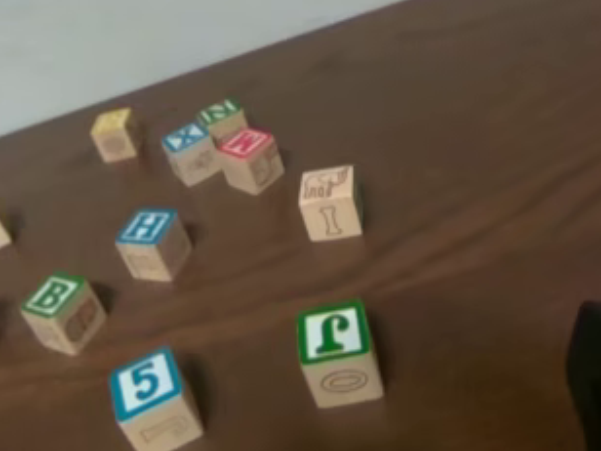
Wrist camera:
Can you estimate how wide the green block located at <332, 328> actually is? Answer in centimeters. Just the number. 3.0
